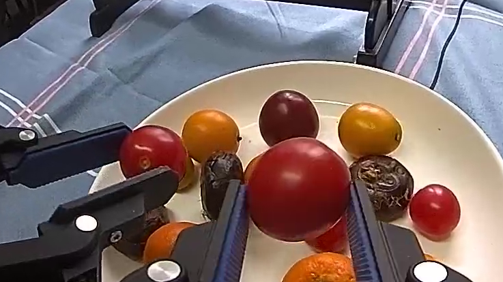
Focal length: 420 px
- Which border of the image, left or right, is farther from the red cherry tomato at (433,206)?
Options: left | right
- left
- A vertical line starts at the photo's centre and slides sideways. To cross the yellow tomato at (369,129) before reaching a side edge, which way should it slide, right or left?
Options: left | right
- right
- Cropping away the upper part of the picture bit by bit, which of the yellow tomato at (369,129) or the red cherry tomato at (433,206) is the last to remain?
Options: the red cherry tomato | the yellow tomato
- the red cherry tomato
